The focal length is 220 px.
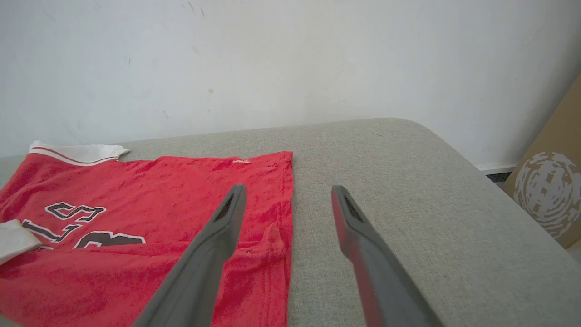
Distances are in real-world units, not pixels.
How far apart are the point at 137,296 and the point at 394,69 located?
605mm

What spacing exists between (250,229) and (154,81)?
453 millimetres

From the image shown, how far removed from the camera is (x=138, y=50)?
0.460m

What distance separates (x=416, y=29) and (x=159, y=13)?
0.528m

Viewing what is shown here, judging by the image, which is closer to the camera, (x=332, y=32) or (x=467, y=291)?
(x=467, y=291)

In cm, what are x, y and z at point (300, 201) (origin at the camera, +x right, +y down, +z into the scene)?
(1.4, 4.6, 26.8)

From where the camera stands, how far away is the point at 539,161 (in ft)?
2.014

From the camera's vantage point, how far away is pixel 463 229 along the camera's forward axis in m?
0.235

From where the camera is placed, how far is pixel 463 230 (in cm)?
23.4

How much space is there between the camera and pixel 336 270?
7.99 inches

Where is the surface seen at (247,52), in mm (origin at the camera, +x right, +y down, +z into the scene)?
(-88, -237, 479)

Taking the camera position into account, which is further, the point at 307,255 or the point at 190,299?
the point at 307,255

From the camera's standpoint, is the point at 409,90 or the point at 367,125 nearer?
the point at 367,125

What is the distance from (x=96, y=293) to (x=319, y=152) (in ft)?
0.991

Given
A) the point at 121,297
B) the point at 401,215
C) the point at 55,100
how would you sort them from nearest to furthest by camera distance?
the point at 121,297, the point at 401,215, the point at 55,100

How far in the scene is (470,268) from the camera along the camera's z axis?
20.1 cm

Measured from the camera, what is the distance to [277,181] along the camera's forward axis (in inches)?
11.54

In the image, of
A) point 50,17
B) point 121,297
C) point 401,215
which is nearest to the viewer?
point 121,297

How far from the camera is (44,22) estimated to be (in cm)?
41.1

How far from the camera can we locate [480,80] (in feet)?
1.801

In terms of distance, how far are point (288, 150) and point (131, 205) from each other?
0.746 feet

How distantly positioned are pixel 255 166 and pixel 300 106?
0.964ft

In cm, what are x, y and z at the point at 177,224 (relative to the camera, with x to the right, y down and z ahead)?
(-12.2, 6.7, 24.5)
